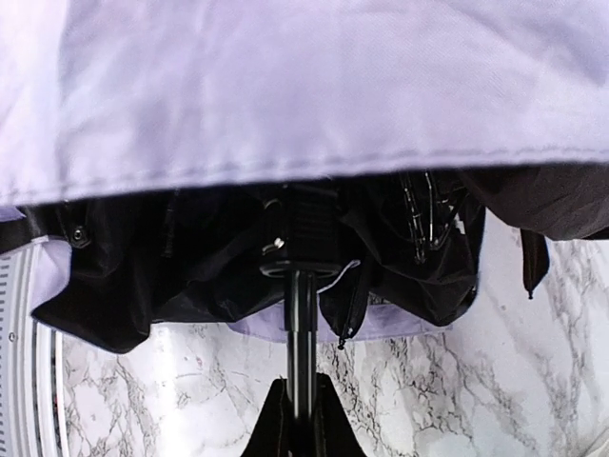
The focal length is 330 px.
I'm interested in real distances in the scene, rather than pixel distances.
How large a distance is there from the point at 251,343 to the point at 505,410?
234 millimetres

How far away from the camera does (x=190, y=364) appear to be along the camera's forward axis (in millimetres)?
245

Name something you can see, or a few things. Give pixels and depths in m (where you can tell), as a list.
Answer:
- thin black shaft [301,324]: 0.076 m
- canopy [304,86]

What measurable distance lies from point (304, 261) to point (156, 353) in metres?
0.235

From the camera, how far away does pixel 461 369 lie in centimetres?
23.7

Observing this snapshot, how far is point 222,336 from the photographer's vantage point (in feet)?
0.836

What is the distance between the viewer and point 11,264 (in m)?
0.283

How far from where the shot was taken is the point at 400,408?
227mm

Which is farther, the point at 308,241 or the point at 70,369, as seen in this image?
the point at 70,369

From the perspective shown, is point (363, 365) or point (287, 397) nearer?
point (287, 397)

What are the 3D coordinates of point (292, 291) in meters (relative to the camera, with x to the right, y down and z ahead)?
(-0.001, 0.015, 0.076)

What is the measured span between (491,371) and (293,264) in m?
0.264

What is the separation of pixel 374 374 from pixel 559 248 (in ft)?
0.809

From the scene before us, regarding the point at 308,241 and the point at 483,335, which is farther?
the point at 483,335

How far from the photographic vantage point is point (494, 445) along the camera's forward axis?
0.205 meters

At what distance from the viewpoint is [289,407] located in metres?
0.074

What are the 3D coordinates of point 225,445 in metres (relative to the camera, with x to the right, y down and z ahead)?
(-0.056, 0.173, 0.216)

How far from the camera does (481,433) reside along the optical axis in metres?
0.211
